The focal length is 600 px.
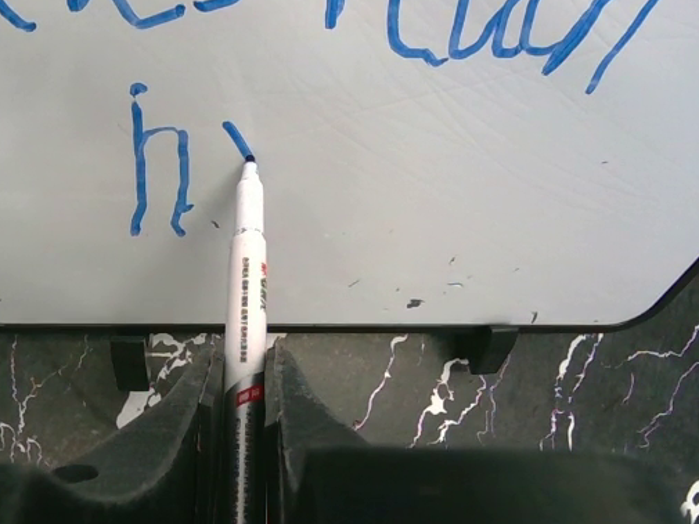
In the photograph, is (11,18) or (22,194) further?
(22,194)

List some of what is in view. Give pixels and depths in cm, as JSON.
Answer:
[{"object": "short stroke", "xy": [238, 141], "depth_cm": 17.7}, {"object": "white marker pen", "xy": [247, 288], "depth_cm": 15.1}]

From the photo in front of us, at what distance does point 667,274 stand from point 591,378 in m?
0.079

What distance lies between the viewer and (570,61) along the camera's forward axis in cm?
17.7

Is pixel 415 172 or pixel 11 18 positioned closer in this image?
pixel 11 18

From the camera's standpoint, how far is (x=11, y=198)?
0.575ft

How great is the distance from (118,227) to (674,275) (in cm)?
22.1

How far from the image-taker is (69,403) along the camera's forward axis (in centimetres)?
24.2

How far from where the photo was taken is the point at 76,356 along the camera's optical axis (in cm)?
24.5

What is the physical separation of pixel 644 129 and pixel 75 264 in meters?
0.191

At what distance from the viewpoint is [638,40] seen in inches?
6.93

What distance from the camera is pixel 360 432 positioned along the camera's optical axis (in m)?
0.279

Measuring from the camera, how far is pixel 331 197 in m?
0.199

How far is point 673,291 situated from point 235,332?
20.9cm

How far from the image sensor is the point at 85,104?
0.518ft

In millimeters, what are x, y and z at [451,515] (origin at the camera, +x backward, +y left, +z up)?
(-32, -5, -14)

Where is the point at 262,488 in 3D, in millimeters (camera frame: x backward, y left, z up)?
(-114, 17, -45)

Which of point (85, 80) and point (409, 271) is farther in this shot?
point (409, 271)
